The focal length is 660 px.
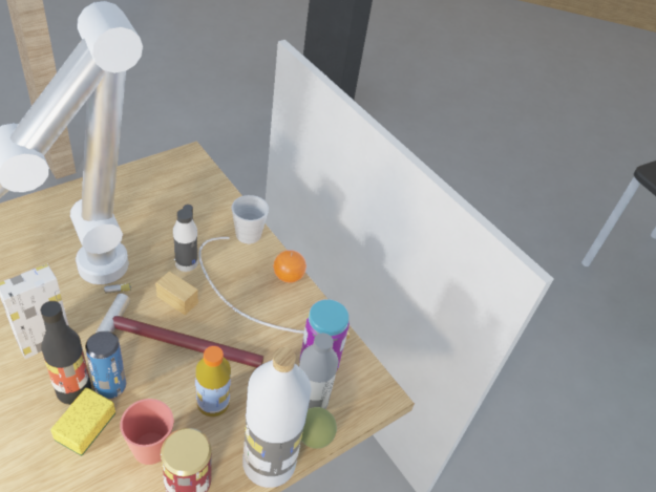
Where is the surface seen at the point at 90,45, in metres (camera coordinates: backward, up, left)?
(-0.947, 0.294, 0.348)

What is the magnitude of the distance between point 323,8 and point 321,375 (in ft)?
6.805

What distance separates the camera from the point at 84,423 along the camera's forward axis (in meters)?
1.057

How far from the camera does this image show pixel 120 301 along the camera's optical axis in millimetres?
1239

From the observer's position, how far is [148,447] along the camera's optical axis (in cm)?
99.7

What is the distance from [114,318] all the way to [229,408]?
27.5cm

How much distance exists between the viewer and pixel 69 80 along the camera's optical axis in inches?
38.19

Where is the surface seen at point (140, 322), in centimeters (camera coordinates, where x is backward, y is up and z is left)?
(-121.6, -14.2, 34.9)

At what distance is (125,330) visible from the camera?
1.215 meters

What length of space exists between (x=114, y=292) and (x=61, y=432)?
314 millimetres

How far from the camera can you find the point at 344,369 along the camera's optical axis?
4.051ft

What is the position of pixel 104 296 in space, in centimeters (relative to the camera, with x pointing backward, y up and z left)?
(-127.5, -9.8, 43.6)

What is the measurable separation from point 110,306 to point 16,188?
1.021 feet

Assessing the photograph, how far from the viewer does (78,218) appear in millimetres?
1209

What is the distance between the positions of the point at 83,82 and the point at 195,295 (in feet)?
1.516

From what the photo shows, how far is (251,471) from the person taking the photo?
1.050 metres

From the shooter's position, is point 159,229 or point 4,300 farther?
point 159,229

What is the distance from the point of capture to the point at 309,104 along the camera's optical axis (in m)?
1.570

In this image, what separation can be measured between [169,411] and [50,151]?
5.445 ft
